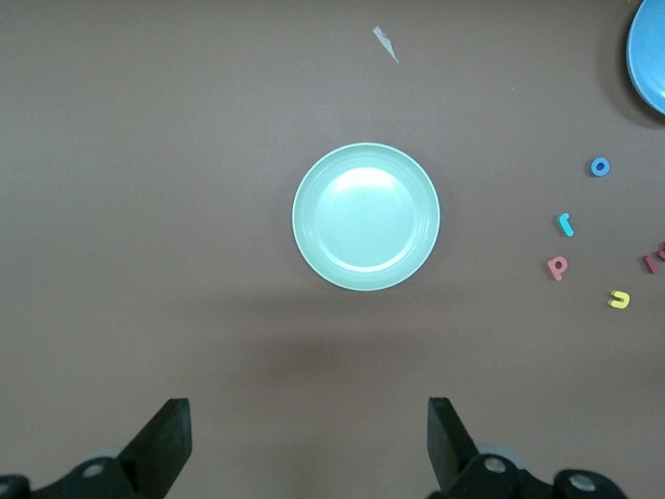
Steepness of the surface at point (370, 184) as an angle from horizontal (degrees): 0
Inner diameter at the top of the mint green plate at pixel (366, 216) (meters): 0.186
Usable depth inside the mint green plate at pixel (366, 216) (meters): 0.019
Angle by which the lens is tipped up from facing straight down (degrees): 6
